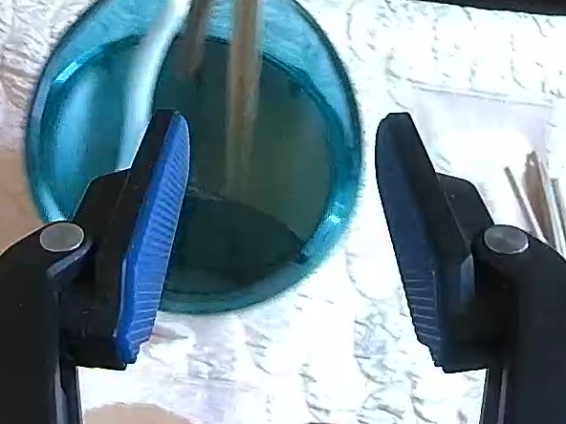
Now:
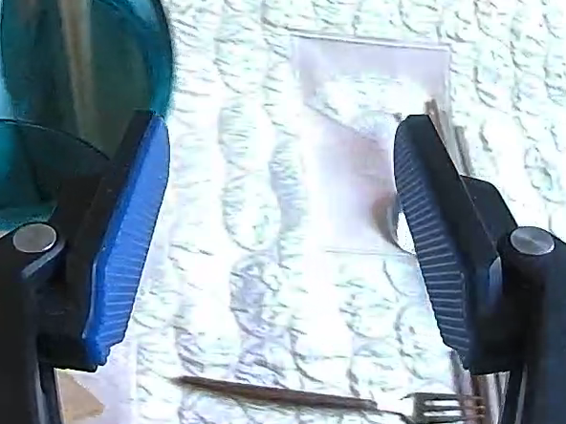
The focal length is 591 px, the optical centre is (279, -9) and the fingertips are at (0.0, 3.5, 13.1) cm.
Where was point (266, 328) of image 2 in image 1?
[388, 374]
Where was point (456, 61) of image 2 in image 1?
[555, 116]
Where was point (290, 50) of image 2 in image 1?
[410, 101]
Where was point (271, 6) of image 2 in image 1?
[395, 57]
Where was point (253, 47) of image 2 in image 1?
[377, 97]
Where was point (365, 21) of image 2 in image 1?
[480, 75]
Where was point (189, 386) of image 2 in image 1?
out of view
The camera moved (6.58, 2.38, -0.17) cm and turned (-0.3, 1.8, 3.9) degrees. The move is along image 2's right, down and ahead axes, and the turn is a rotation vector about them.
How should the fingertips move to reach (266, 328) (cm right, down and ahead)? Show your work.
Match in image 1: (388, 374)
Lens distortion: too large to triangulate
Estimated depth ≈ 25.2 cm
Right of the camera ≈ -0.6 cm
Down from the camera ≈ 16.3 cm
Offset = (right, down, depth) - fingertips = (-0.6, 16.3, 25.2) - (0.0, 3.5, 13.1) = (-0.6, 12.8, 12.1) cm
Between the fingers? no
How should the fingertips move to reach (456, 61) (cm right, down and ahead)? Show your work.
Match in image 1: (555, 116)
Lens distortion: too large to triangulate
Estimated depth ≈ 36.7 cm
Right of the camera ≈ 11.4 cm
Down from the camera ≈ 4.5 cm
Offset = (right, down, depth) - fingertips = (11.4, 4.5, 36.7) - (0.0, 3.5, 13.1) = (11.4, 1.0, 23.6) cm
Between the fingers? no
